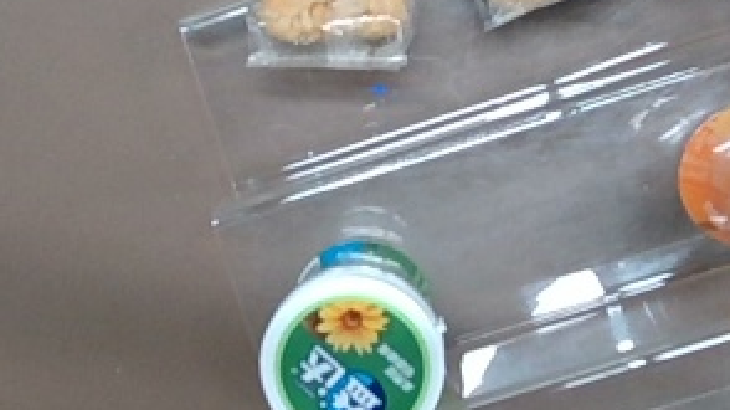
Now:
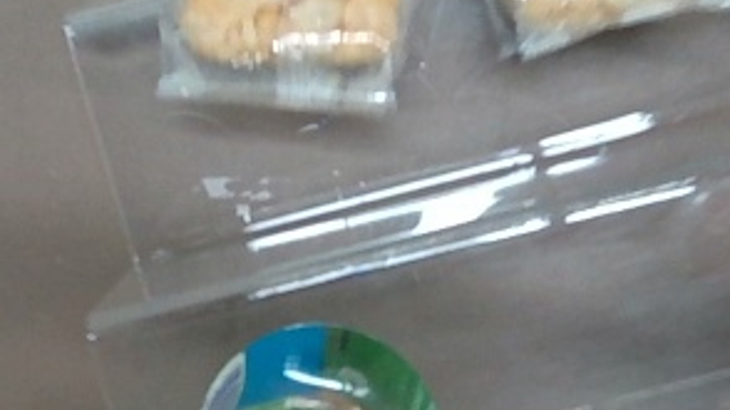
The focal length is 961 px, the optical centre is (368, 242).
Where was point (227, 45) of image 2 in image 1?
[292, 30]
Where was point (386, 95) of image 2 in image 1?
[401, 57]
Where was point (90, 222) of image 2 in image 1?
[199, 167]
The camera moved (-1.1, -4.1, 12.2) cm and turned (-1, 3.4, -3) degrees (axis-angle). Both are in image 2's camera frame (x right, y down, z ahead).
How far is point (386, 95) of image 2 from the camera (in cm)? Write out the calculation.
Match in image 1: (401, 57)
Lens distortion: small
Corrected for the turn = (401, 57) rotated by (1, -3.4, 3) degrees = (354, 40)
Shift in y = 40 − 95 = -55 px
Pixels from centre = 40 − 242 = -202 px
Depth = (focal length × move down − pixels from centre × move ahead) / shift = (961 × (-4.1) − (-202) × 12.2) / (-55) = (-3940.1 − (-2464.4)) / (-55) = -1475.7 / (-55) = 26.8 cm
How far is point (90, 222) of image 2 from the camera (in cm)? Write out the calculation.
Match in image 1: (199, 167)
Lens distortion: small
Corrected for the turn = (199, 167) rotated by (1, -3.4, 3) degrees = (144, 139)
Shift in y = 139 − 222 = -83 px
Pixels from centre = 139 − 242 = -103 px
Depth = (focal length × move down − pixels from centre × move ahead) / shift = (961 × (-4.1) − (-103) × 12.2) / (-83) = (-3940.1 − (-1256.6)) / (-83) = -2683.5 / (-83) = 32.3 cm
